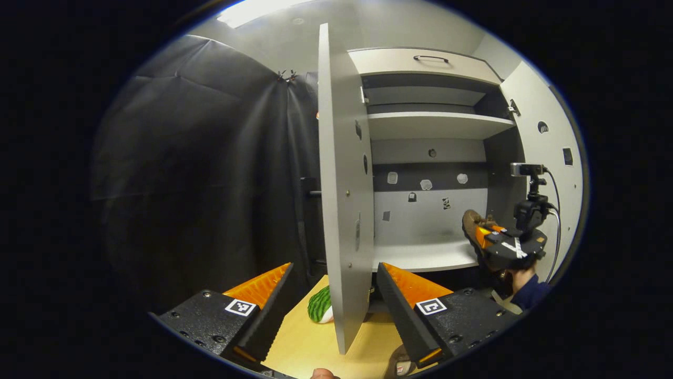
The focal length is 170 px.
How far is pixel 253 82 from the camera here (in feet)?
1.690

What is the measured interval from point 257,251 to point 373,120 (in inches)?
24.42

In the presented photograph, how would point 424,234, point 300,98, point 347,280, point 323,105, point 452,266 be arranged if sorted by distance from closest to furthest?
point 323,105 → point 347,280 → point 452,266 → point 424,234 → point 300,98

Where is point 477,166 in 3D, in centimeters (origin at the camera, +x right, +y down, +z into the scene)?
(56.9, -11.3, 50.9)

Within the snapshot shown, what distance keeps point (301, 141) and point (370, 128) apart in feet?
1.405

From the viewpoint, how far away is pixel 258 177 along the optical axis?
0.584 m

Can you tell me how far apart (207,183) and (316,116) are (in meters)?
0.607

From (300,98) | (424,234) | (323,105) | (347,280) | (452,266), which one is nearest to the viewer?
(323,105)

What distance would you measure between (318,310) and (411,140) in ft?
2.588

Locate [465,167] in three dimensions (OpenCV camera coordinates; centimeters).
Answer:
(51.2, -10.6, 53.0)

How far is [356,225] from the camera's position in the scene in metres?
0.216

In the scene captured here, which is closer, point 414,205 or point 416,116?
point 416,116

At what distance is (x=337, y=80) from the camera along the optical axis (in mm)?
163

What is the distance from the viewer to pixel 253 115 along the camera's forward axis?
0.549 meters

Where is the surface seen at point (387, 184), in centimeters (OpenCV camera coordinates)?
(19.5, -2.9, 64.1)

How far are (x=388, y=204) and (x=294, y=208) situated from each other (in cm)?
43.1

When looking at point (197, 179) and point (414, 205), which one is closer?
point (197, 179)

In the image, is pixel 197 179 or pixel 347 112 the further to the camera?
pixel 197 179

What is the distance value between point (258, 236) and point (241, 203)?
15.6 cm

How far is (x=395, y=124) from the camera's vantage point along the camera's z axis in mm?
429

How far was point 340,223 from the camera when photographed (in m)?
0.158

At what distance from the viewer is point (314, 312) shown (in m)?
0.430

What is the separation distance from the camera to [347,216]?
0.181 metres
